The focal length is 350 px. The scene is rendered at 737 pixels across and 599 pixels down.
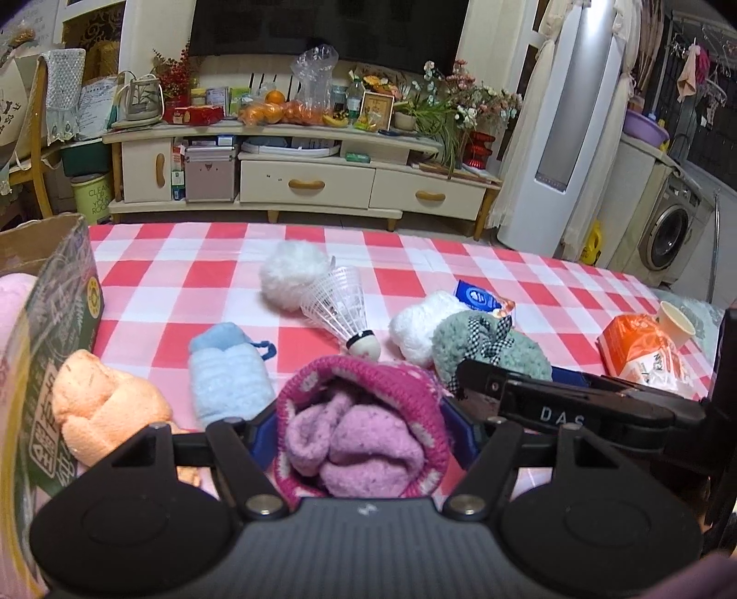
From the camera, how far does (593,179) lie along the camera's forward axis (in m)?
1.139

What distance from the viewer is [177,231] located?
1.255ft

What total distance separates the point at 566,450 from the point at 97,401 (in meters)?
0.207

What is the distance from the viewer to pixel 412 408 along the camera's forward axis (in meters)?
0.103

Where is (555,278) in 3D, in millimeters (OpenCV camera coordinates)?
(289, -63, 466)

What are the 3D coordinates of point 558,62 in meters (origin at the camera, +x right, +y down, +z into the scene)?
(0.757, -1.013, 0.901)

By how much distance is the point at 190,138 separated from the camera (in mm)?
1013

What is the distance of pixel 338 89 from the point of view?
116.3 cm

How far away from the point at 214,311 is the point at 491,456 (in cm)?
27.6

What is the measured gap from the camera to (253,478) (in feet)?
0.214

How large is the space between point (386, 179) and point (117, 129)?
3.633 feet

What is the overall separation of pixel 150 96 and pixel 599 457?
1544mm

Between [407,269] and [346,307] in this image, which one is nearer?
[346,307]

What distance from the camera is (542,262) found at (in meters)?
0.502

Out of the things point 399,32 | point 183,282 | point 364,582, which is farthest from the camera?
point 399,32

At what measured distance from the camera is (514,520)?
0.050 metres

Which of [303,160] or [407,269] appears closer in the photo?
[407,269]

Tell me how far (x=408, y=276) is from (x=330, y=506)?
345mm

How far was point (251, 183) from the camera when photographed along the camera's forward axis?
1.142 meters

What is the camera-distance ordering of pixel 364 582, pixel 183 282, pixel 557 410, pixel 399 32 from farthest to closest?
pixel 399 32 → pixel 183 282 → pixel 557 410 → pixel 364 582

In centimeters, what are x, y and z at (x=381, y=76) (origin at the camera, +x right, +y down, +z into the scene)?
(6.2, -102.2, 118.1)

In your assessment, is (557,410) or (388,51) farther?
(388,51)

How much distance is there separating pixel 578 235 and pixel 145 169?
182.8cm
